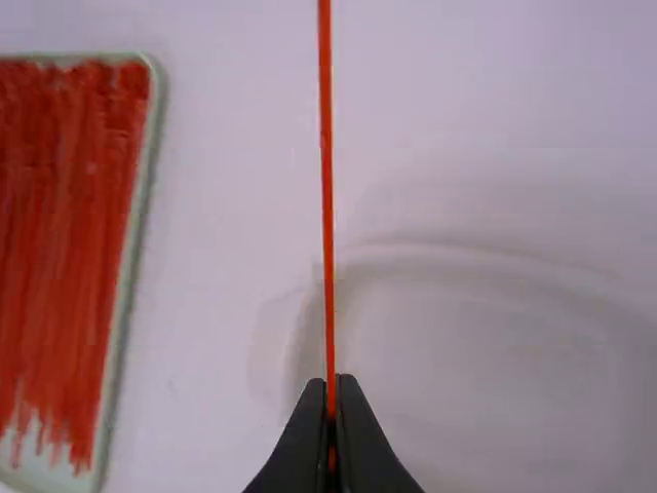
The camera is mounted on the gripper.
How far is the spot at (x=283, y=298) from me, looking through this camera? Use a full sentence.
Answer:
Relative to the camera, the spot at (x=283, y=298) sits at a depth of 27.7 centimetres.
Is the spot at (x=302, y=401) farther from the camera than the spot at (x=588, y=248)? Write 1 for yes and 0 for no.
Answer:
0
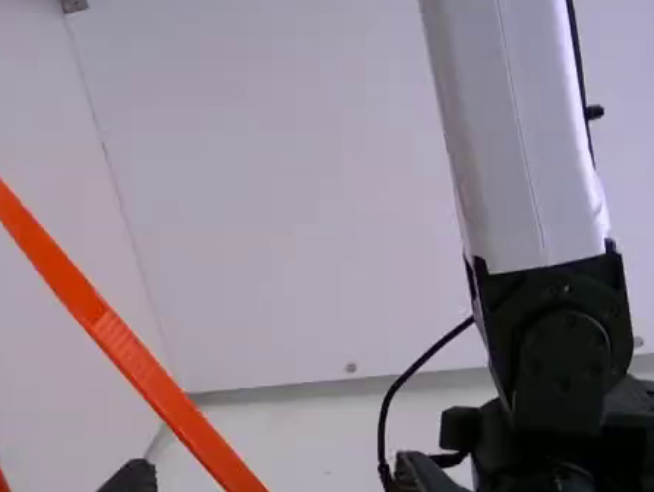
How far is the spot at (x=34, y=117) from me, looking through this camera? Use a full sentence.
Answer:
Relative to the camera, the spot at (x=34, y=117) sits at a depth of 66.4 centimetres.
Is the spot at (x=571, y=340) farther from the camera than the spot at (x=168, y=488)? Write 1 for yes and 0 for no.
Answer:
0
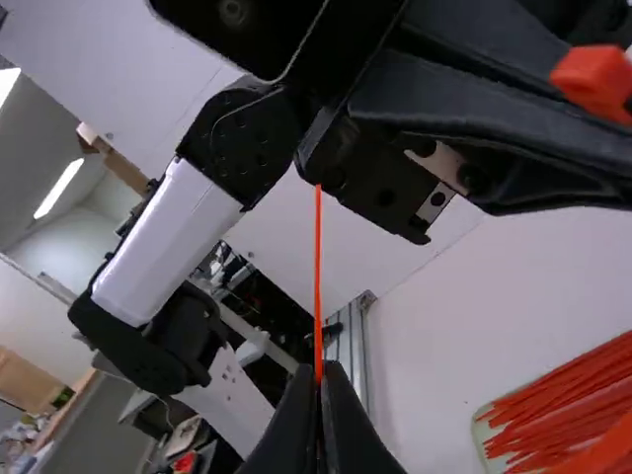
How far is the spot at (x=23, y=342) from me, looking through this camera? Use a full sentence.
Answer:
Relative to the camera, the spot at (x=23, y=342) sits at a depth of 350.9 centimetres.
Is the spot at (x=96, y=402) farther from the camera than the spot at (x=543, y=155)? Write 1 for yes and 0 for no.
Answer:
1
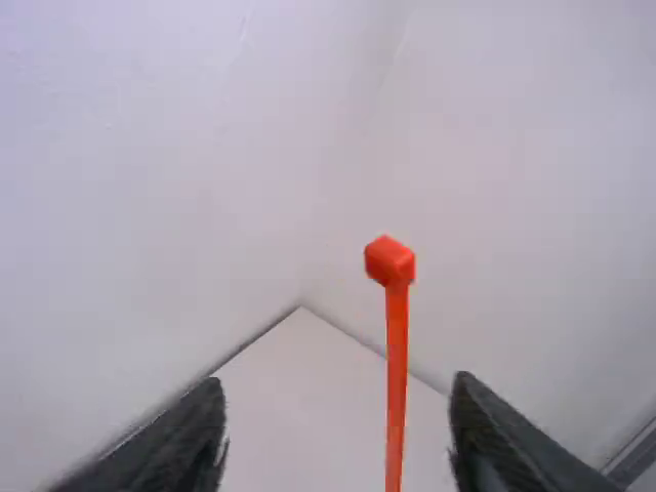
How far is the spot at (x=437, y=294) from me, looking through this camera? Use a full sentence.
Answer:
Relative to the camera, the spot at (x=437, y=294) sits at a depth of 91.6 centimetres.
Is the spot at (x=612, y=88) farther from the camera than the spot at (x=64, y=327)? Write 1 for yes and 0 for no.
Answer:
1
